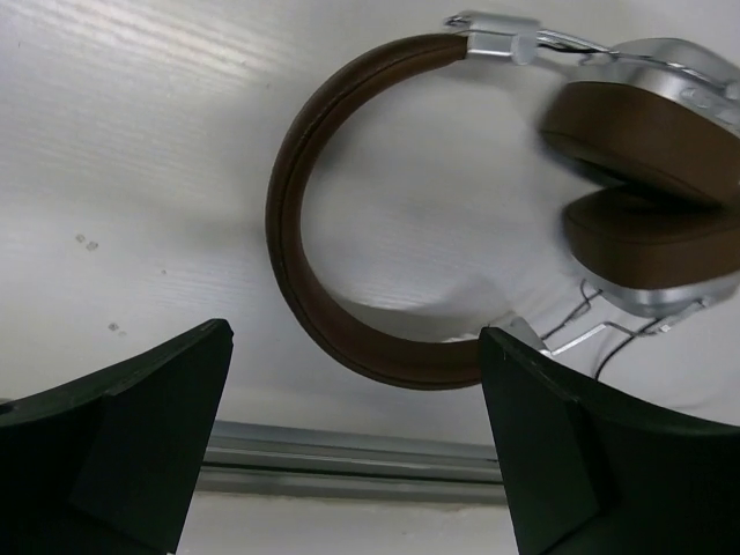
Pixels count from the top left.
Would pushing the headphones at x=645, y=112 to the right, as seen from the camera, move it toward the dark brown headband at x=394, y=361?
No.

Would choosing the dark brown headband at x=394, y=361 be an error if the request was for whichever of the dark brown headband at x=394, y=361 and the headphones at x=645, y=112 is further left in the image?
No.

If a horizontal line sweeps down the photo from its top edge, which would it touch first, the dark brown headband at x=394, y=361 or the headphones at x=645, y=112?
The headphones.

